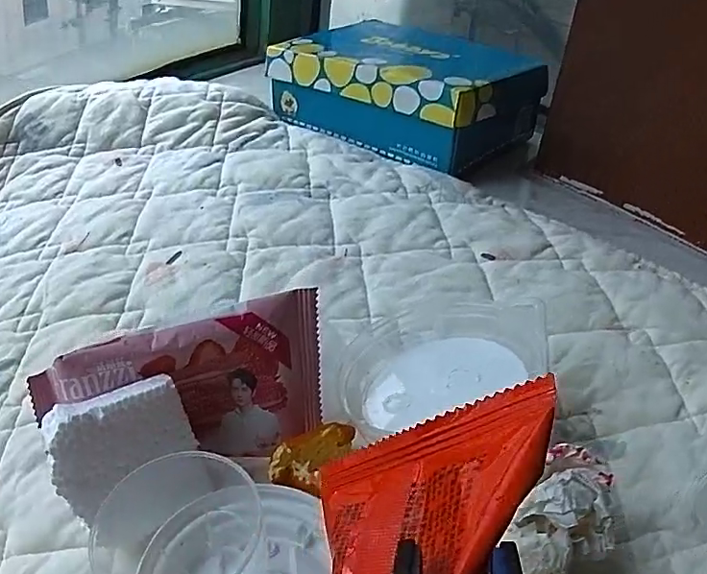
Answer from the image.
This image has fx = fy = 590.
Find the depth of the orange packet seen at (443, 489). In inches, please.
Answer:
Approx. 5.1 inches.
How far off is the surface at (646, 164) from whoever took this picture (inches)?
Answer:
Approx. 17.5 inches.
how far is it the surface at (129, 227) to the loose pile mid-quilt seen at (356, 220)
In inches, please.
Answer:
Approx. 6.7 inches.
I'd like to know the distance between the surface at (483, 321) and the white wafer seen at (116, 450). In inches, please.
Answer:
Approx. 8.4 inches.
